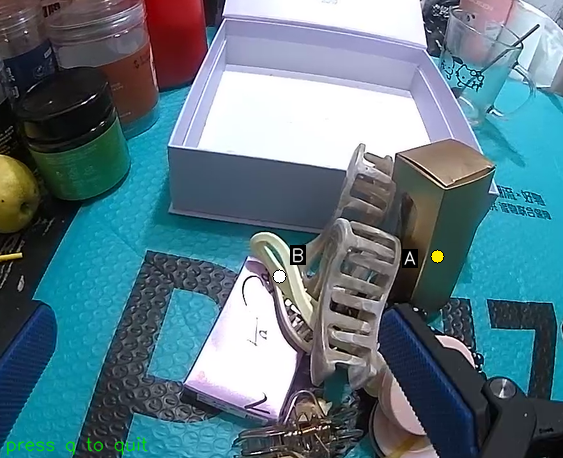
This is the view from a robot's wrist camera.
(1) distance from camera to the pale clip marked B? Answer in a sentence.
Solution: In this image, the depth of the pale clip marked B is roughly 21.2 cm.
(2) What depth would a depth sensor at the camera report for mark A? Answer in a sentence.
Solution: The distance between the lens and mark A is 19.1 cm.
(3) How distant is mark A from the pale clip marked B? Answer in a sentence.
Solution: A string stretched from the pale clip marked B to mark A would measure 8.5 cm.
